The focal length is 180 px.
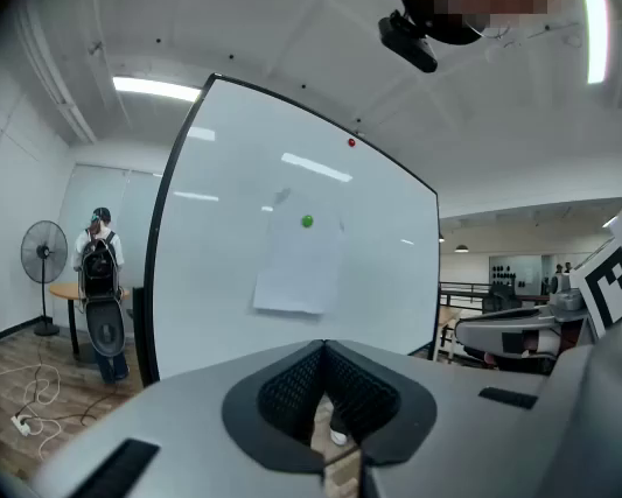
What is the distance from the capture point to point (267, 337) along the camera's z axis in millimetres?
378

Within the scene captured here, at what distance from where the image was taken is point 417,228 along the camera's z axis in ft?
2.429

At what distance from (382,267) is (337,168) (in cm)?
36.9

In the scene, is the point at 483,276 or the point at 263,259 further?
the point at 483,276

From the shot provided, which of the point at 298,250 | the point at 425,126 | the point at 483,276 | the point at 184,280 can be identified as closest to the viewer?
the point at 184,280

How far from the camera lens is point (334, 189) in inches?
19.77

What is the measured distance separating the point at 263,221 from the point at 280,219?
4.2 cm

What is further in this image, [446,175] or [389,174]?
[446,175]

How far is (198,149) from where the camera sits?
329mm

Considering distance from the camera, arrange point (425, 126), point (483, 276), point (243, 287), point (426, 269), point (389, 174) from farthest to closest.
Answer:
point (483, 276), point (425, 126), point (426, 269), point (389, 174), point (243, 287)

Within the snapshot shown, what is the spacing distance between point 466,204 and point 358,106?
96.76 inches

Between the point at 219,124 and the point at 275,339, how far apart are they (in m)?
0.527

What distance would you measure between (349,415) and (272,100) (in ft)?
2.061

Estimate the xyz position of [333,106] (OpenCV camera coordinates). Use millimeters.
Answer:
(299, -2250, 2329)

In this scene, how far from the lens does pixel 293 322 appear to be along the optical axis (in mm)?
413

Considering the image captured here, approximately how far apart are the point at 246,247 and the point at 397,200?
2.002ft

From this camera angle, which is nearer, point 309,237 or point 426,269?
point 309,237

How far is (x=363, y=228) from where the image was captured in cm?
55.3

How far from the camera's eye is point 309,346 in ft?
0.307

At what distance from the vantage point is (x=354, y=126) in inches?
105.45

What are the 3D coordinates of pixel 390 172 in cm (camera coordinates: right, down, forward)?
(32.6, -32.6, 65.8)

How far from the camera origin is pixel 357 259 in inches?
20.89

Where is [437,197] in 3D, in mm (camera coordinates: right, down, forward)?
(780, -329, 917)
